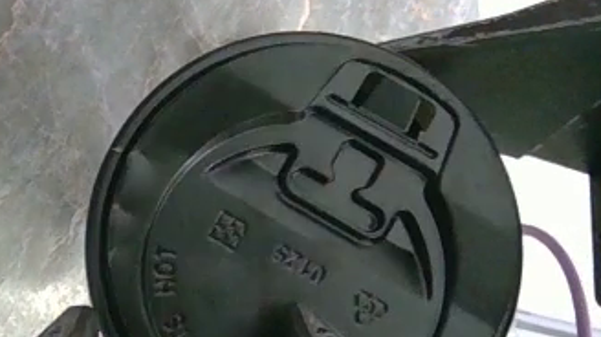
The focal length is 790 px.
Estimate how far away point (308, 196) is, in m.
0.16
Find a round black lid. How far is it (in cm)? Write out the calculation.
Position in the image: (308, 244)
Edge pixels: (91, 293), (508, 179)
Span in pixels = √((508 − 91)² + (293 − 179)²) = 432 px
Actual span ≈ 8.8 cm
Distance from the camera = focal length × actual span ÷ span in pixels = 790 × 8.8 ÷ 432 = 16.1 cm
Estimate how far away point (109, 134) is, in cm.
24.6
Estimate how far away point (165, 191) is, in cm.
15.2
